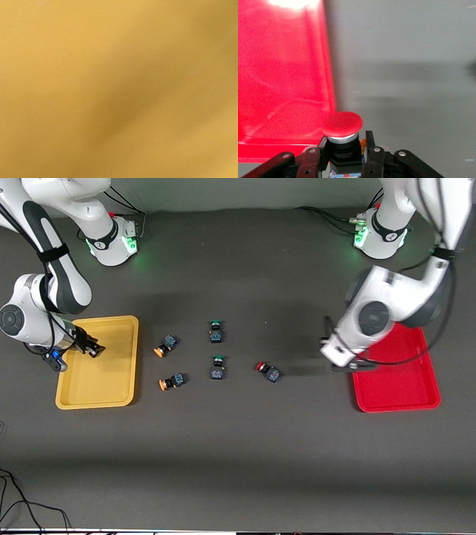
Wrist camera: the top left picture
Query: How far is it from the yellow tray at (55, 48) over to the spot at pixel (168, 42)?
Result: Looks like 2.5 in.
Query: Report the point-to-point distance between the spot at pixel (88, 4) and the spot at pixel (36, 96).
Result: Best guess: 2.3 in.
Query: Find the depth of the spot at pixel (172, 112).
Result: 8.7 in from the camera.
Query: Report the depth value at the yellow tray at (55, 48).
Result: Its depth is about 7.7 in.
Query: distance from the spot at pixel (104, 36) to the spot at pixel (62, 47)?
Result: About 0.9 in apart.
